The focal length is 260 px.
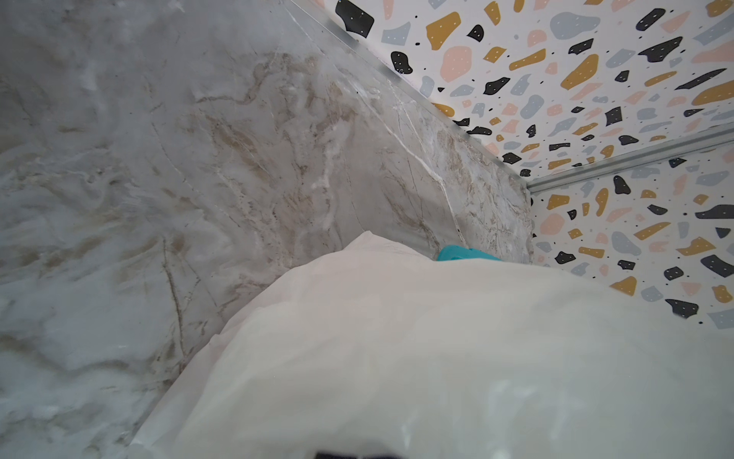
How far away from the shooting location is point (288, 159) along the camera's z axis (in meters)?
0.28

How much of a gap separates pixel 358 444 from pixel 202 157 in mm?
248

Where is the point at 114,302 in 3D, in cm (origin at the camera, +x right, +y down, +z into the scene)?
(-18.1, 4.0, 18.7)

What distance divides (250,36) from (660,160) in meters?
0.84

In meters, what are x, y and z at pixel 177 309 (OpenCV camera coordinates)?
(-0.150, 0.050, 0.209)

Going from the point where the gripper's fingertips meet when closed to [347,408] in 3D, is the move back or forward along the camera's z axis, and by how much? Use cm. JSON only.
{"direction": "back", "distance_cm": 2.0}

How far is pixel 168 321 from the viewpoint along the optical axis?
20.4 cm

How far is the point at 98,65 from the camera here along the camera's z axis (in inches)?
7.72

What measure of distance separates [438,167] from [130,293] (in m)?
0.44

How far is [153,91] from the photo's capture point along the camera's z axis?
0.21 metres

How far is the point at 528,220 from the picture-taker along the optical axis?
69.2 cm

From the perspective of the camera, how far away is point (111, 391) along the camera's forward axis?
0.18 meters

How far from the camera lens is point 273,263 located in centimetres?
26.0

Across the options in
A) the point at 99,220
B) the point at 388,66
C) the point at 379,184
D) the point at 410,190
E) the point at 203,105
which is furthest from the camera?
the point at 388,66

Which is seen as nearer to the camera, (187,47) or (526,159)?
(187,47)

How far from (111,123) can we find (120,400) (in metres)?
0.19

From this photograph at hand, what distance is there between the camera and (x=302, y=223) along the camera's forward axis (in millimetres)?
284

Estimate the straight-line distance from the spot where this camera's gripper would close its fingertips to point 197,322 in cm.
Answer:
18.5

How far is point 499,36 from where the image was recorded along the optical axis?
14.96 inches

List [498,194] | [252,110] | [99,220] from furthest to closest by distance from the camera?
[498,194] > [252,110] > [99,220]

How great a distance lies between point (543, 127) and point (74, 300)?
2.445ft

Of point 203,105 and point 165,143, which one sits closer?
point 165,143

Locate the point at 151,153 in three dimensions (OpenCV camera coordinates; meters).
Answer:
(-0.172, -0.069, 0.209)

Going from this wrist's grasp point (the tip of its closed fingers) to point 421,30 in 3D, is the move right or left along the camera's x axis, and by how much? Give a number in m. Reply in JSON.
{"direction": "right", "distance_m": 0.087}

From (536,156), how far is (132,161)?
775 mm

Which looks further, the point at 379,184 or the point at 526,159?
the point at 526,159

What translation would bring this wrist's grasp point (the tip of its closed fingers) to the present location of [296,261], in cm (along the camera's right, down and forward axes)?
(-7.1, -3.2, 18.0)
